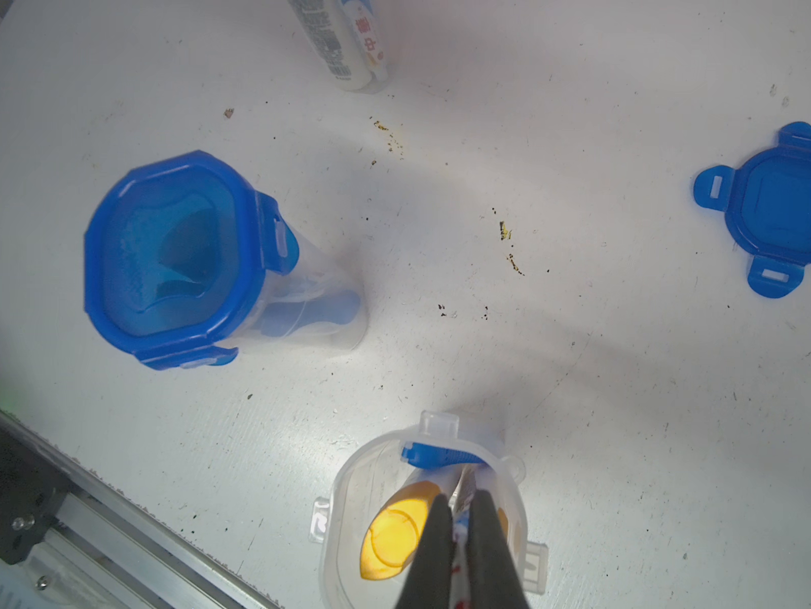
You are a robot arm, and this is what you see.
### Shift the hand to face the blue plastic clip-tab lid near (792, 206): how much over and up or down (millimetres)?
256 mm right and 47 mm up should do it.

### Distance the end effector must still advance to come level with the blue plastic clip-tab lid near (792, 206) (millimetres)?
200 mm.

